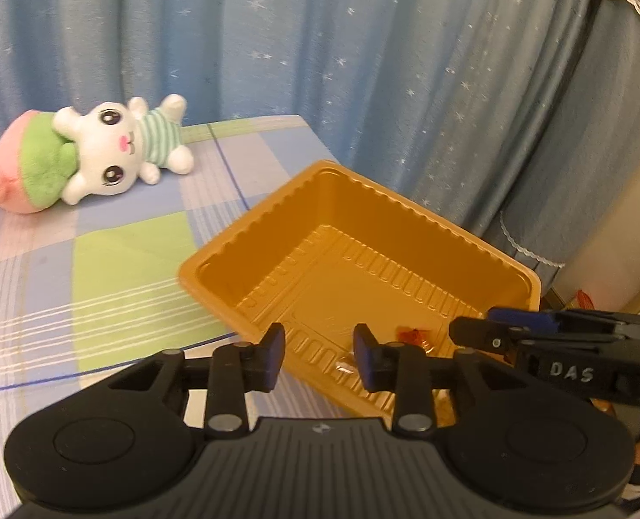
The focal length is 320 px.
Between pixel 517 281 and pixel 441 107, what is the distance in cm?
77.4

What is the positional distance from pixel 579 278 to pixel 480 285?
135.1cm

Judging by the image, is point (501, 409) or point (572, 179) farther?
point (572, 179)

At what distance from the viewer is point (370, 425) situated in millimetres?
61

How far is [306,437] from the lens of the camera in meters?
0.058

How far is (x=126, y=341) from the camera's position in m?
0.246

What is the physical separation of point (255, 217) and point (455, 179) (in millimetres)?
1019

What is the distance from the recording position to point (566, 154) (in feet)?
2.539

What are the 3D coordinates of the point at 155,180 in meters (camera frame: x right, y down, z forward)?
(-0.219, -0.104, 0.383)

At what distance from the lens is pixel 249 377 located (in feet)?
0.314

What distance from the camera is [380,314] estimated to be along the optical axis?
0.999ft

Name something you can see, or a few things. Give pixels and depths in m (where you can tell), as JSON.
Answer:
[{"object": "gold plastic tray", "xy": [371, 219], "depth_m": 0.341}, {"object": "pastel checked sheet", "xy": [112, 258], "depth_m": 0.299}, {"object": "snack", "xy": [413, 337]}, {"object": "plush bunny", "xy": [112, 147], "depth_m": 0.314}]

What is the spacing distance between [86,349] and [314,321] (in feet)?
0.713

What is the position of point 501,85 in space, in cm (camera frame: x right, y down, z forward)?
(58.2, -55.5, 80.8)

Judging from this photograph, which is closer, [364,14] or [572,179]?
[364,14]

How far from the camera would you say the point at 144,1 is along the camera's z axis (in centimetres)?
33.7

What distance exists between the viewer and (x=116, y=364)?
230 millimetres

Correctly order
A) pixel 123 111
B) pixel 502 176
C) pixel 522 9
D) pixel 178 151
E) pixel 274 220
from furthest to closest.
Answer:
pixel 502 176 → pixel 522 9 → pixel 178 151 → pixel 123 111 → pixel 274 220
